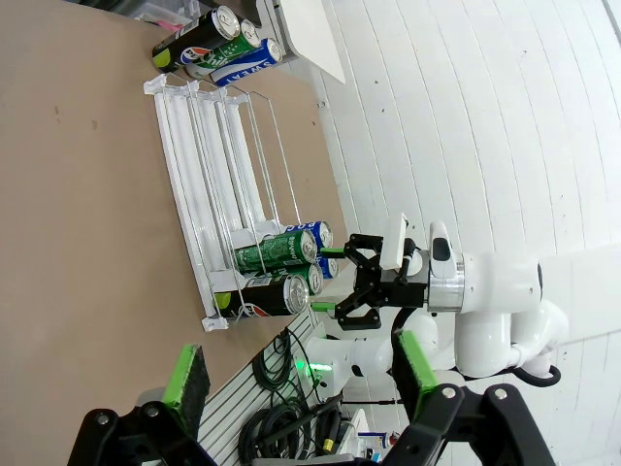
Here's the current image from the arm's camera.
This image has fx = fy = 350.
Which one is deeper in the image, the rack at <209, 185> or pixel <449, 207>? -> pixel <449, 207>
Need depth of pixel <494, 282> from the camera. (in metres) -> 0.434 metres
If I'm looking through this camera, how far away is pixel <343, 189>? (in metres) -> 2.118 metres
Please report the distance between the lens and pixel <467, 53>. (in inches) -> 66.0 inches
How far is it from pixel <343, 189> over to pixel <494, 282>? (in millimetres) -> 1720 millimetres
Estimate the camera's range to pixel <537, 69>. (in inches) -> 61.2 inches
